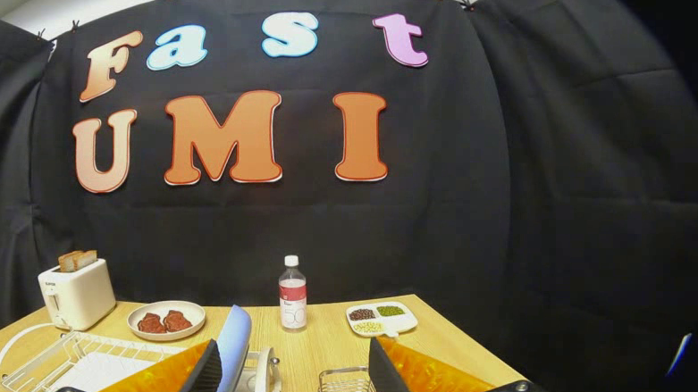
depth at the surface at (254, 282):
30.8 in.
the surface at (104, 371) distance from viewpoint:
10.6 in.
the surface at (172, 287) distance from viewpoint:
28.8 in.
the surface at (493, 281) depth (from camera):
33.6 in.
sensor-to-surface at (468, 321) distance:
33.7 in.
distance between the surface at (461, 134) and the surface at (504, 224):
13.9 in.
